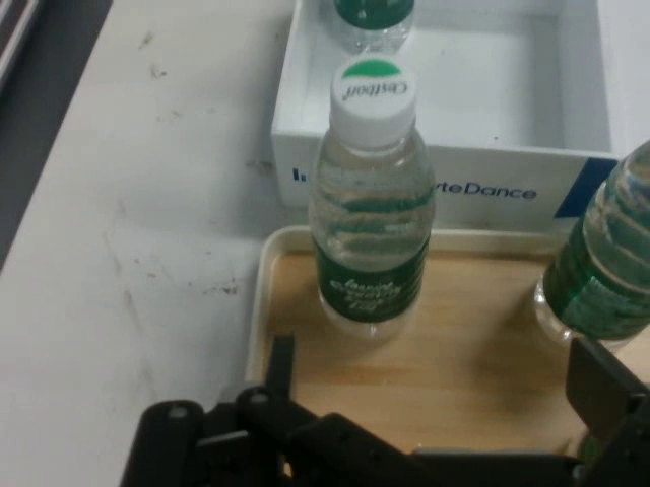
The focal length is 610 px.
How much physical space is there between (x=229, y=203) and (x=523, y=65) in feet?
0.815

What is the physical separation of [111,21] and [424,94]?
0.267 metres

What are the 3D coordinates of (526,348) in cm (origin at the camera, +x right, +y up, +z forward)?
(12.1, -6.4, 37.1)

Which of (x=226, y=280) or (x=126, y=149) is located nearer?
(x=226, y=280)

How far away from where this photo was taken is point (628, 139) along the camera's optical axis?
0.439 meters

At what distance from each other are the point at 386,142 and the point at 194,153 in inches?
9.97

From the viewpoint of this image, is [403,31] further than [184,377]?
Yes

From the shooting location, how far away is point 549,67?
1.549 feet

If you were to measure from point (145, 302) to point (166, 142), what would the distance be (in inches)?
5.03

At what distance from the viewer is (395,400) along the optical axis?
360mm

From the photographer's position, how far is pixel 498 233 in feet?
1.265

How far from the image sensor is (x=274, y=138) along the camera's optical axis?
1.178 ft

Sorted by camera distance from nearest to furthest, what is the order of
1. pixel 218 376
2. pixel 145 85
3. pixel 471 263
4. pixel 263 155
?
pixel 218 376, pixel 471 263, pixel 263 155, pixel 145 85

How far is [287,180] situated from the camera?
15.61 inches

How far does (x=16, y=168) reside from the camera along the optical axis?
2.472 ft

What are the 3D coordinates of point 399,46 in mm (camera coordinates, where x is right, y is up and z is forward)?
(58, 154, 481)

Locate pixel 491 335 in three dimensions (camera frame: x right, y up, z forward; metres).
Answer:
(0.101, -0.056, 0.376)

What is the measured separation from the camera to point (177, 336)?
1.267 feet

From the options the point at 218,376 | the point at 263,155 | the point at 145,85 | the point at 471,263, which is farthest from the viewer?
the point at 145,85

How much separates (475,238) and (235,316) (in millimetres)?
160

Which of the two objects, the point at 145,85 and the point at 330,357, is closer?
the point at 330,357

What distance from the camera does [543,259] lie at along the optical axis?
397mm

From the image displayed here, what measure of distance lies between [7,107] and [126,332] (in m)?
0.461
